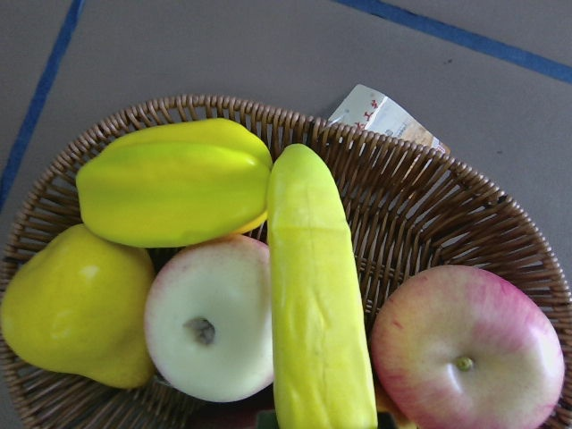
- How far away from the viewer does the spot at pixel (29, 85) sit in m?
- 0.280 m
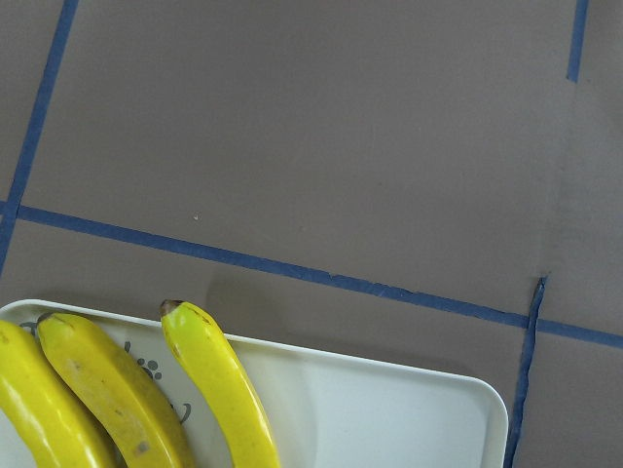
- How far away from the viewer does the spot at pixel (206, 314) sit in m?
- 0.303 m
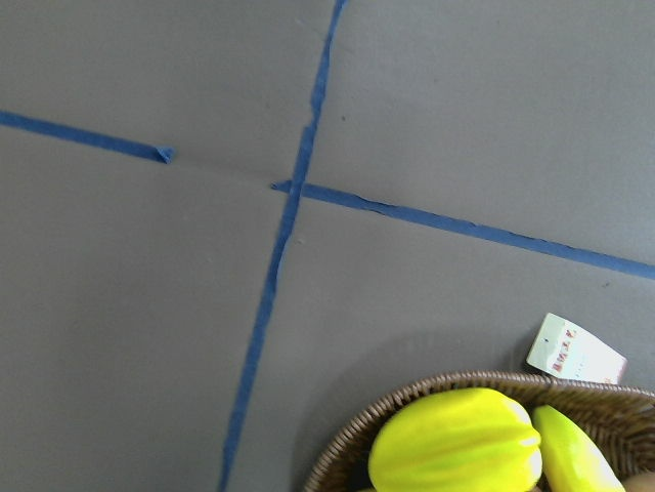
- How far away from the viewer does the spot at pixel (463, 342) sit in m?
- 0.345 m
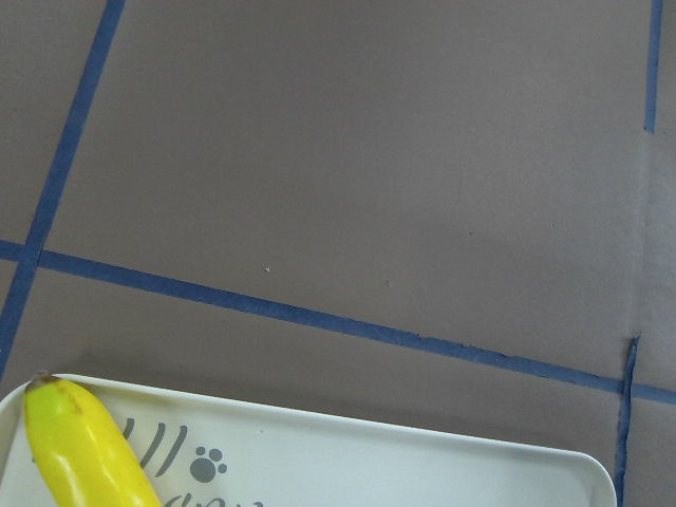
- How far away from the viewer does the spot at pixel (544, 156) sit in m?
- 0.367 m
